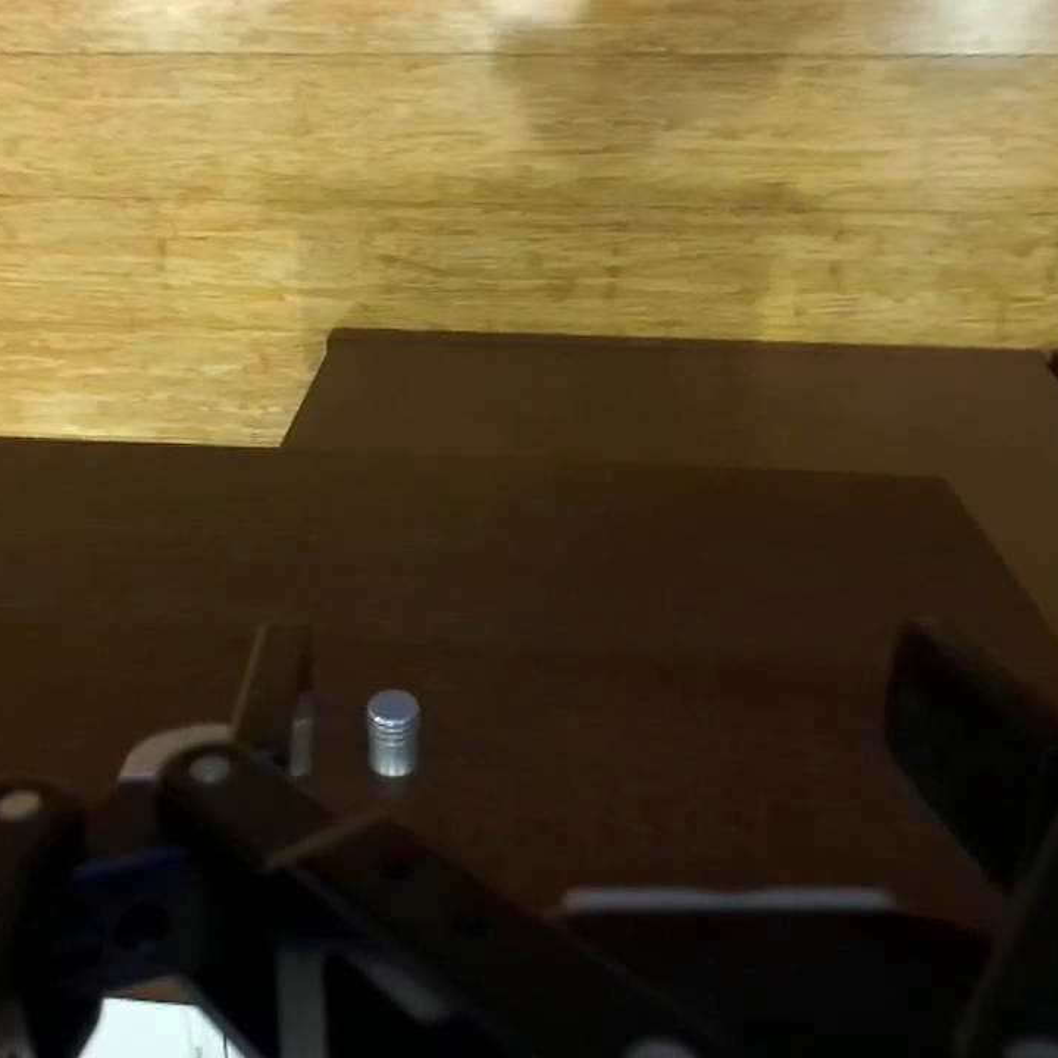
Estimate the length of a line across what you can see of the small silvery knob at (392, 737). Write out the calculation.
True size ≈ 2.1 cm
Edge pixels: (392, 689), (392, 779)
Size in pixels = 779 − 689 = 90 px
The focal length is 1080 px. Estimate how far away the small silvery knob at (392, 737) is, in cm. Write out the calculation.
Distance = focal length × true size ÷ size in pixels = 1080 × 2.1 ÷ 90 = 25.2 cm
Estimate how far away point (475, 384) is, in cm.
100.7
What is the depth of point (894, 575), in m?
0.317
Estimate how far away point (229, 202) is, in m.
1.093
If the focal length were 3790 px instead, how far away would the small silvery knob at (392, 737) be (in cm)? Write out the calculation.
Distance = focal length × true size ÷ size in pixels = 3790 × 2.1 ÷ 90 = 88.4 cm
